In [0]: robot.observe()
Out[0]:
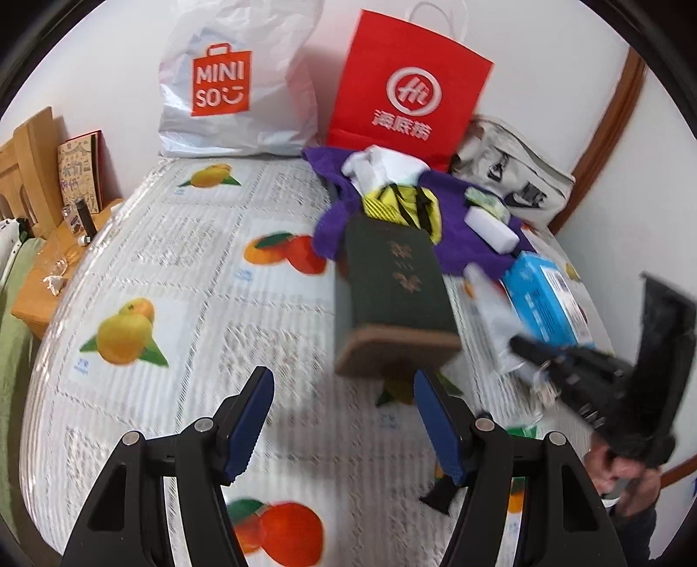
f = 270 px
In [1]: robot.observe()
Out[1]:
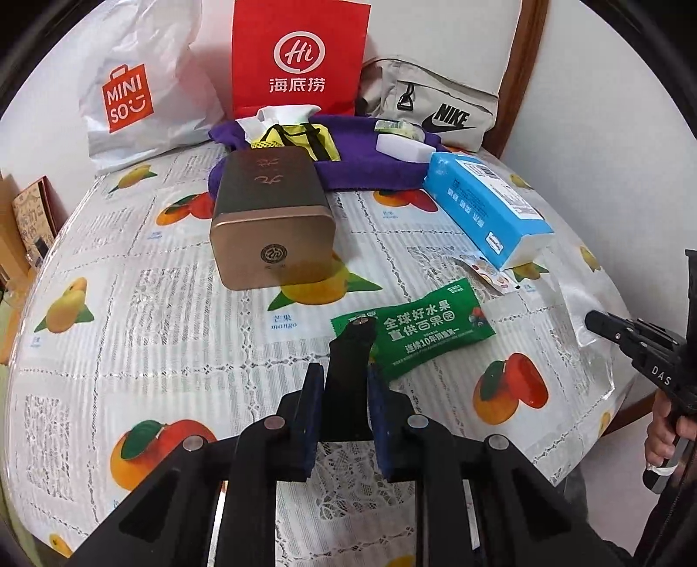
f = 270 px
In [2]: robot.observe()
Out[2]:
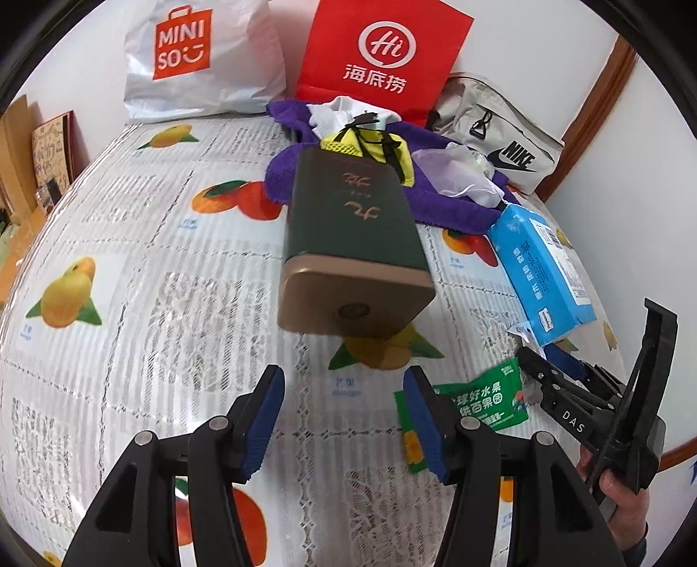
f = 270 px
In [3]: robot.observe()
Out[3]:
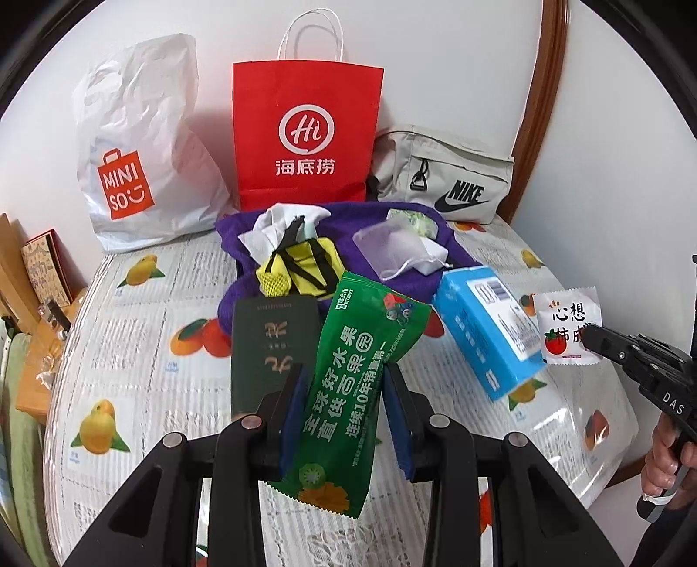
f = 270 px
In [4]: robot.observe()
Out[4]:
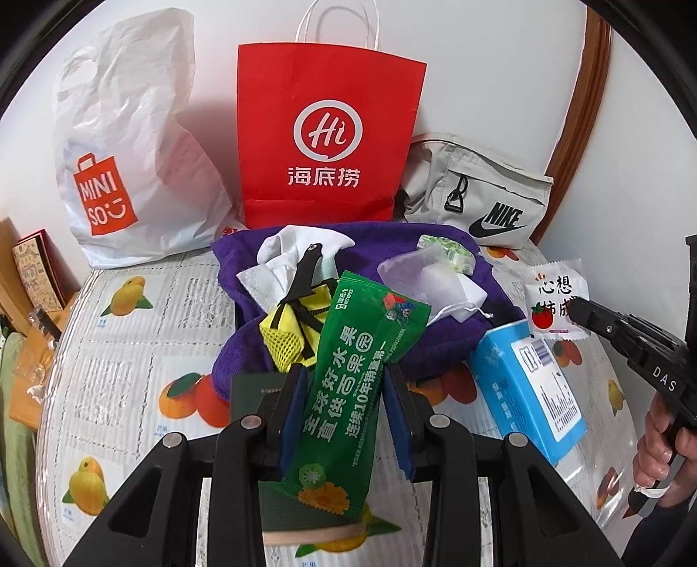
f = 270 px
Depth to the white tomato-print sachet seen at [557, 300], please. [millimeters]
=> About 156 mm
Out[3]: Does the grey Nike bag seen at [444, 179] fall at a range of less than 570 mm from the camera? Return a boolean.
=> True
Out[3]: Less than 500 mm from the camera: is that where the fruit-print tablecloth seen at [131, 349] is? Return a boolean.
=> True
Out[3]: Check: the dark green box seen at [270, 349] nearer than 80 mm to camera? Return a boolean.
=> False
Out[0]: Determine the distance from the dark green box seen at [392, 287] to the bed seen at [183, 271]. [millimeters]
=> About 184 mm
